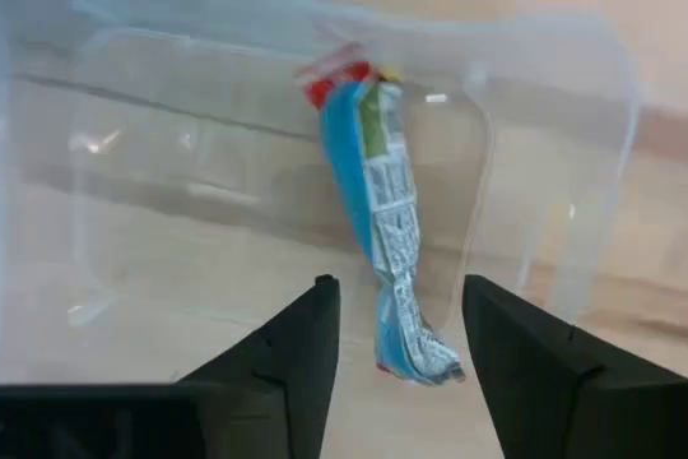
Operator: Which way is the tub at pixel (x=566, y=241) from the fingertips, left or right, and how far (millimeters)? Just the number. Use signs: + is left.
Robot: -77
Operator: Project the fingertip-to-tub at pixel (x=566, y=241) vector onto the approach axis: how long is it (millimeters)? Just the number.
Robot: 77
